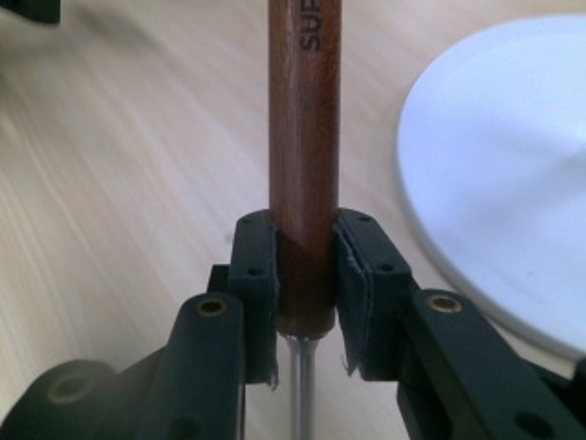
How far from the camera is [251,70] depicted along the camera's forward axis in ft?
0.884

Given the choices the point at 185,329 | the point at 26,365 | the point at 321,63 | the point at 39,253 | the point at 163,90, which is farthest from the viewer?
the point at 163,90

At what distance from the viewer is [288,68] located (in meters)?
0.084

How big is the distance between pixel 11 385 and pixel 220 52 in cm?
23.8

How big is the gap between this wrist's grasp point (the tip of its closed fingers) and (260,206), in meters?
0.112

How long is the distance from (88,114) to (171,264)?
131 mm

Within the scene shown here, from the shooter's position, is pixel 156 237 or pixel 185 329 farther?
pixel 156 237

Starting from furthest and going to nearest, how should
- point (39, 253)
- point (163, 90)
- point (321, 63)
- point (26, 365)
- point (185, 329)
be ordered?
1. point (163, 90)
2. point (39, 253)
3. point (26, 365)
4. point (321, 63)
5. point (185, 329)

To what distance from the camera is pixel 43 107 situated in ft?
0.869

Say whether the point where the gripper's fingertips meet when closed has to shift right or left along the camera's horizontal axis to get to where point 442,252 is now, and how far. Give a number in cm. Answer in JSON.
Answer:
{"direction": "right", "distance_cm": 6.9}

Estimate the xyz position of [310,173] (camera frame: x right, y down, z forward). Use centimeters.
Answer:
(0.4, -1.0, 8.8)

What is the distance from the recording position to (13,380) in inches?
7.23

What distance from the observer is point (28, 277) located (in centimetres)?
20.8

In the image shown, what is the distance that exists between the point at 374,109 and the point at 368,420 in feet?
0.566

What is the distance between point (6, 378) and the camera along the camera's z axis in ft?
0.604

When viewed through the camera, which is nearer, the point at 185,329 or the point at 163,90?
the point at 185,329

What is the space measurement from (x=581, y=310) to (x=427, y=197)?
80mm

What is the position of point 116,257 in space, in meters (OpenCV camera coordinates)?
(-0.096, 0.020, 0.211)

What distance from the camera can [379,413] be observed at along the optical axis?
17.4 centimetres

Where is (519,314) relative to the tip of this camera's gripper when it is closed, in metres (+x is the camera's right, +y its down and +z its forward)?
(0.096, 0.034, 0.066)

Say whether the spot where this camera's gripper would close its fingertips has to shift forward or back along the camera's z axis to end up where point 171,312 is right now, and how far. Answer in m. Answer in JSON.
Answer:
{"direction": "forward", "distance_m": 0.083}

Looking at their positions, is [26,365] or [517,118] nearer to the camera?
[26,365]

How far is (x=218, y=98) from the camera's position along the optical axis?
0.854 feet

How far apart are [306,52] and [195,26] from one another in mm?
250

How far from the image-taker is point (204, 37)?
0.288 metres

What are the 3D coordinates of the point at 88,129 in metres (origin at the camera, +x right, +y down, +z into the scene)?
(-0.135, -0.060, 0.254)
